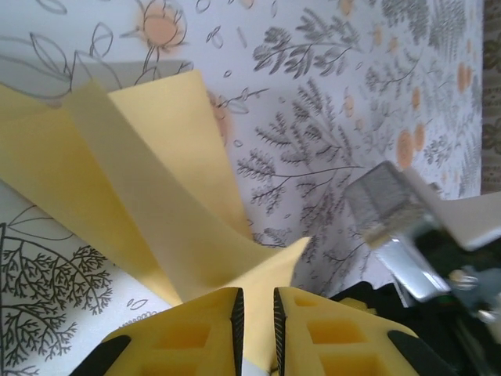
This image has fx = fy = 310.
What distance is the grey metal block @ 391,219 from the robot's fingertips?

5.0 centimetres

